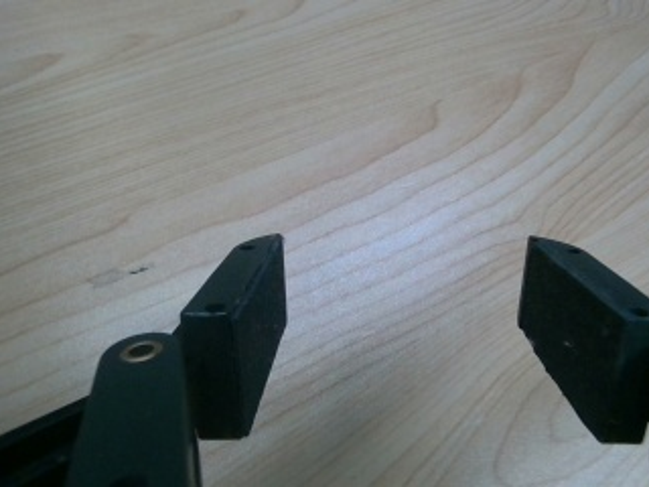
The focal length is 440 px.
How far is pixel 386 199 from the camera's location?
0.538ft

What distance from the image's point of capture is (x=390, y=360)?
0.133 m

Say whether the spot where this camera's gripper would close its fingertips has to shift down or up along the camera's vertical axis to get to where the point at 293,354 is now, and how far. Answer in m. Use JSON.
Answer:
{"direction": "down", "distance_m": 0.025}

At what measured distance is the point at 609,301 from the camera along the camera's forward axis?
6.9cm

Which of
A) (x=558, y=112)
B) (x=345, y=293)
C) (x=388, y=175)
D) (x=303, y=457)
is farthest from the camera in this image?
(x=558, y=112)

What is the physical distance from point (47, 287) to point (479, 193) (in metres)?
0.151

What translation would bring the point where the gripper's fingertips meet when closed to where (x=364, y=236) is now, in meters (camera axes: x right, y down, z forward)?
(-0.005, -0.010, 0.043)

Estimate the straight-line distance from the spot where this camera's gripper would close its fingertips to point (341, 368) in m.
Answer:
0.038

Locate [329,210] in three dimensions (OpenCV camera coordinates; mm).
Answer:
(2, -12, 160)

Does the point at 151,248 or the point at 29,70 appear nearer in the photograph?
the point at 151,248

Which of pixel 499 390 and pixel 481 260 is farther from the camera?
pixel 481 260

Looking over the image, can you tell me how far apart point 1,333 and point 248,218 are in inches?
3.08

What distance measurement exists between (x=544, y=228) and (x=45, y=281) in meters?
0.171

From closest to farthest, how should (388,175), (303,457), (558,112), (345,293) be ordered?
(303,457), (345,293), (388,175), (558,112)

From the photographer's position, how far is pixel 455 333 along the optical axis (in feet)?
0.452

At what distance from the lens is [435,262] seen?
0.495 feet

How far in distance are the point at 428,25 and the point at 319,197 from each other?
12.7cm

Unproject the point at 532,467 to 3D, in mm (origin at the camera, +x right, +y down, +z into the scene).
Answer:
(58, 63, 118)

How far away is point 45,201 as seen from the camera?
0.157m

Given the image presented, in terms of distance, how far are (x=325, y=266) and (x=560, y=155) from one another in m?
0.115

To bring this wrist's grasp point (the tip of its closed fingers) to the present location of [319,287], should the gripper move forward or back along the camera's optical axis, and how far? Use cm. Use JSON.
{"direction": "forward", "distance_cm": 3.2}

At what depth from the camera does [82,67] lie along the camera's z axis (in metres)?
0.193

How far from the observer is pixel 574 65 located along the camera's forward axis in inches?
8.44

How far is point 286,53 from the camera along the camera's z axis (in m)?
0.205

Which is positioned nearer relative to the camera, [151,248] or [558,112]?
[151,248]

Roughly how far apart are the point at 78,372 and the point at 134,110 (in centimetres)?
10.3

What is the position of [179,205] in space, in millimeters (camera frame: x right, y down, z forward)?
(-50, -13, 158)
